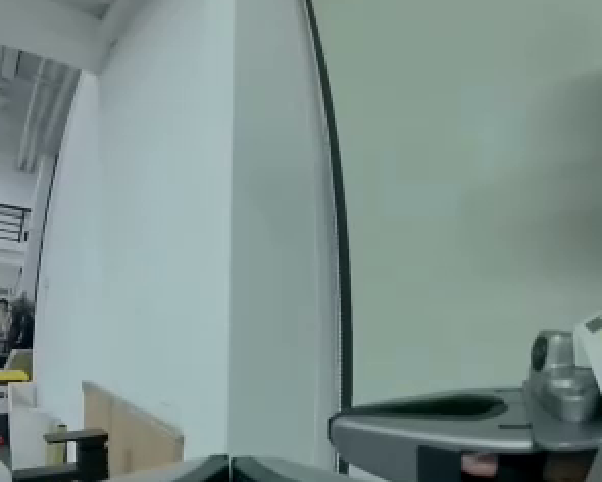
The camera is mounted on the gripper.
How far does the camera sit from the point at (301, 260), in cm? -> 48 cm
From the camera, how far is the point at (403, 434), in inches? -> 5 in
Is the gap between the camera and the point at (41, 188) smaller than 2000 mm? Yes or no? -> no
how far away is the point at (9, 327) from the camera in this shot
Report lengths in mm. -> 3222 mm
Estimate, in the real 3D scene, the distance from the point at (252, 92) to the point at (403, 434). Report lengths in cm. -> 50 cm
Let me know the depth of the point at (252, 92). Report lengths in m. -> 0.48 m
